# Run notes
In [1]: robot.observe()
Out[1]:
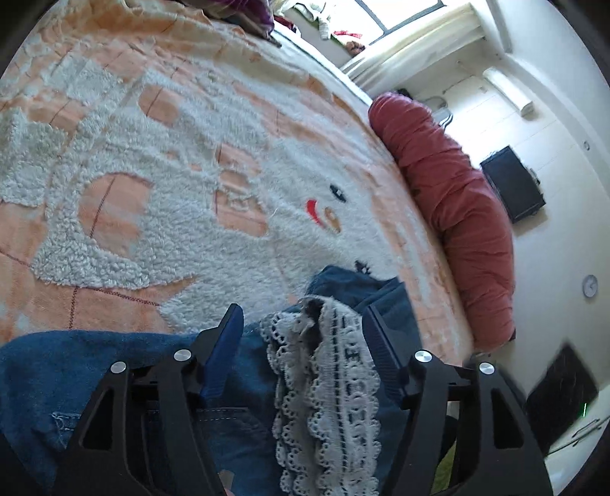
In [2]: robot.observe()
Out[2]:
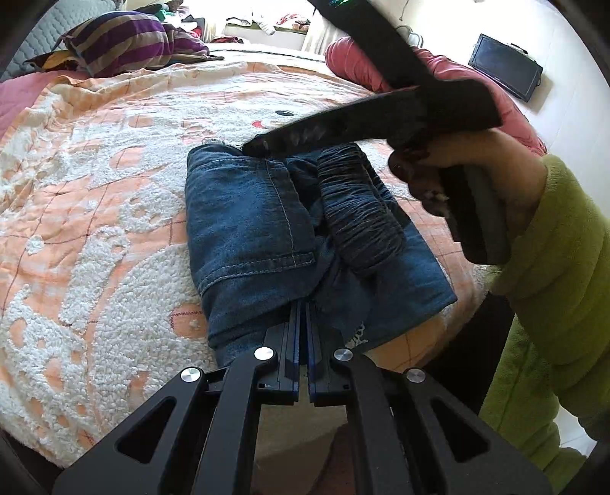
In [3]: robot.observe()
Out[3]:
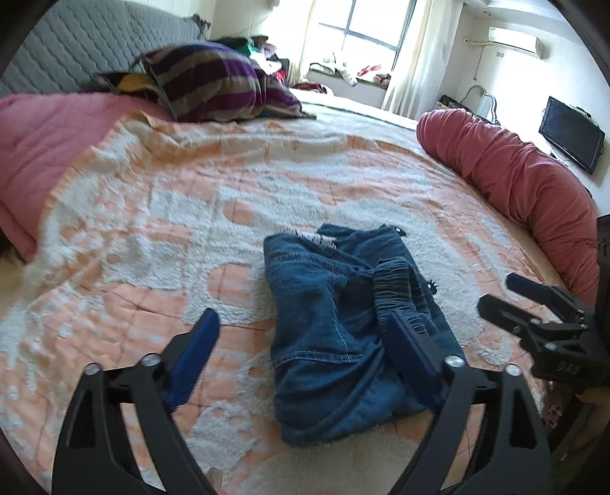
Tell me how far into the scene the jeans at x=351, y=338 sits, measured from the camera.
It's about 0.161 m away.
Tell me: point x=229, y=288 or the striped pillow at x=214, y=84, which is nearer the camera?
Going with point x=229, y=288.
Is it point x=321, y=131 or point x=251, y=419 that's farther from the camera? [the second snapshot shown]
It's point x=321, y=131.
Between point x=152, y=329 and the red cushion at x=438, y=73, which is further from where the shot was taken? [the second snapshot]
the red cushion at x=438, y=73
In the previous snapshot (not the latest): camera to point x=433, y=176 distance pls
Around 0.118 m.
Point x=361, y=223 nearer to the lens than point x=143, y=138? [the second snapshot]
yes
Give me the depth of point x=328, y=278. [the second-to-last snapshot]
Estimated at 0.123 m.
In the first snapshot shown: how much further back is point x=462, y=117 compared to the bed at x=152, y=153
Roughly 1.981 m.
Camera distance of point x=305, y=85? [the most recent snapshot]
Depth: 2.024 m.
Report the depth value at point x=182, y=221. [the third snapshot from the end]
0.135 m, roughly.
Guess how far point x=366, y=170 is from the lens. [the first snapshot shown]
0.466 m or so.
